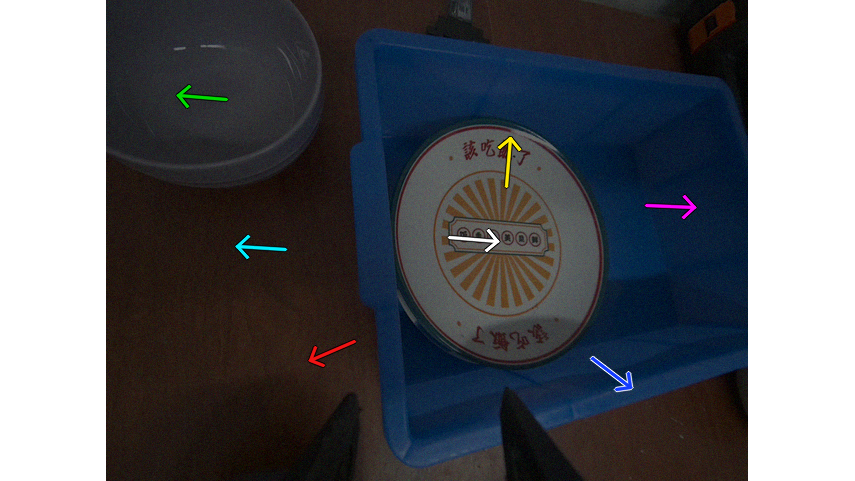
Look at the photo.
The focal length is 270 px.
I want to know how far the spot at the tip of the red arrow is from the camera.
215 mm
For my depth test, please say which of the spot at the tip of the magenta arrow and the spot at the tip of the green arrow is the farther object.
the spot at the tip of the magenta arrow
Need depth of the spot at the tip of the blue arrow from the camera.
167 mm
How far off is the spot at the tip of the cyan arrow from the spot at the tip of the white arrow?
218 mm
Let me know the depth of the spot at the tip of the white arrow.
241 mm
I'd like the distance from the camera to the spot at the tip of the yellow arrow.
255 mm
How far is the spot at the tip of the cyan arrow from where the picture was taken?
223 mm
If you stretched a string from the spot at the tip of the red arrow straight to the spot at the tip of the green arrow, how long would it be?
230 mm
